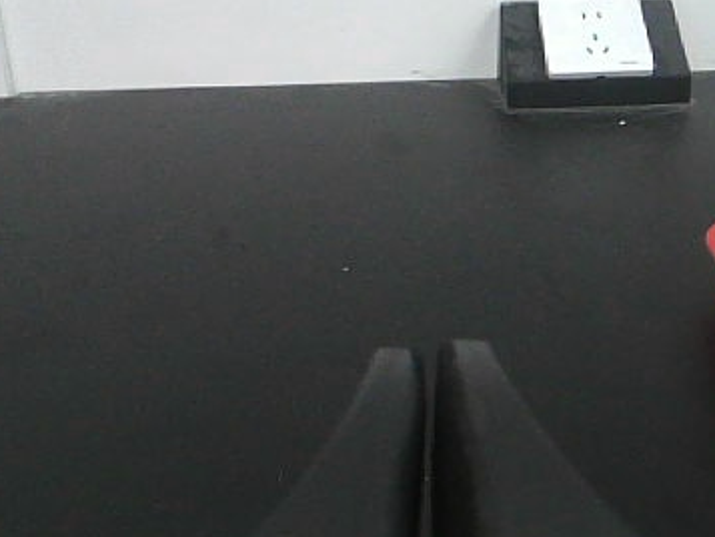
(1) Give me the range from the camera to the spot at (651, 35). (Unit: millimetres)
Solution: I'd estimate 788 mm.
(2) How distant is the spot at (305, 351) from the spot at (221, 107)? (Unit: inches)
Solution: Close to 15.5 in.
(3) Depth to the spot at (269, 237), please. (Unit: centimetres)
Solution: 60.1 cm or so.
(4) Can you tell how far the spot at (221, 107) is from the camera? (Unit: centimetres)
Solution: 82.5 cm, roughly.
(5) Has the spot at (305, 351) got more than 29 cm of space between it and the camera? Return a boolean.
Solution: True
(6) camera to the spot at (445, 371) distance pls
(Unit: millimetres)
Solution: It's 115 mm away.
